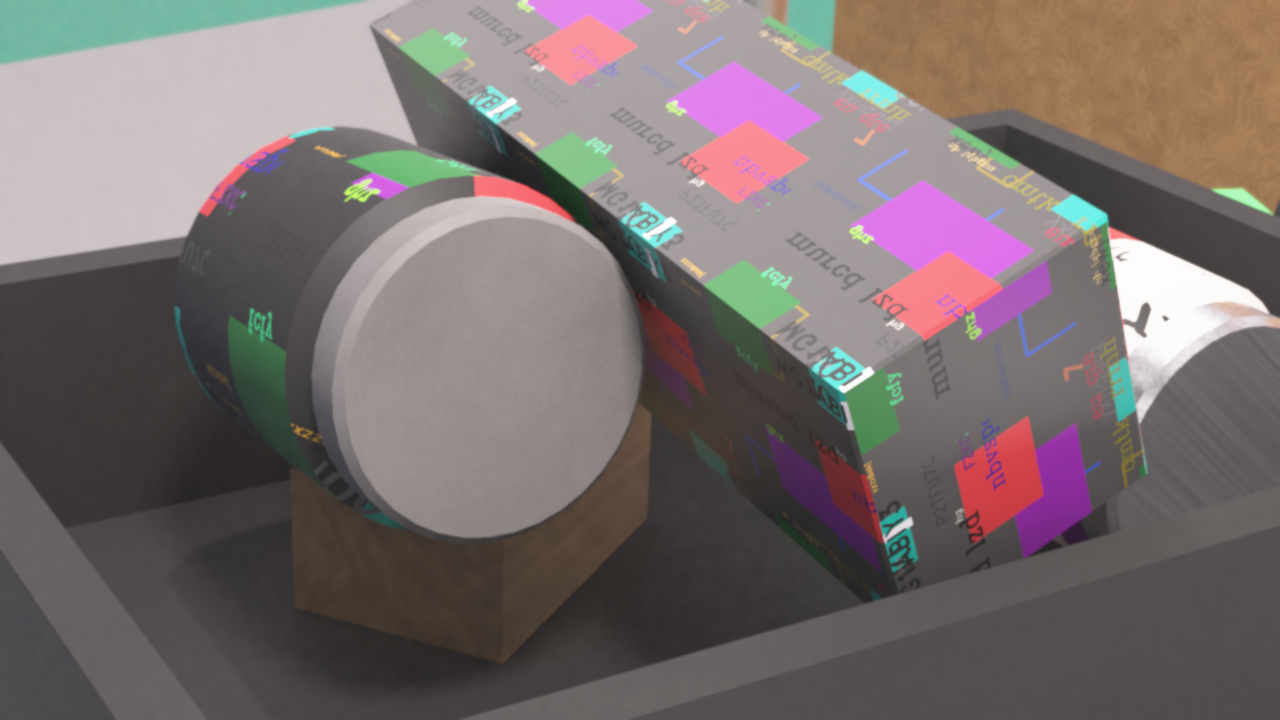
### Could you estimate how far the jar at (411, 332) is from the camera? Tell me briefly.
I'd say 45 cm.

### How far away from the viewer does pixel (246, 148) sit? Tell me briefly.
90 cm from the camera.

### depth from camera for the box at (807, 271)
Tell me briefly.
Maybe 43 cm.

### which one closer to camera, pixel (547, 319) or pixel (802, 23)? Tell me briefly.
Pixel (547, 319).

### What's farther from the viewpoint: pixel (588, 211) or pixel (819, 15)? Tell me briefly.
Pixel (819, 15), by depth.

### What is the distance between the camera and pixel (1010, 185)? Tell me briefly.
Estimated at 44 cm.

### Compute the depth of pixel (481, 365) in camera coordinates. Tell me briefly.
It's 46 cm away.

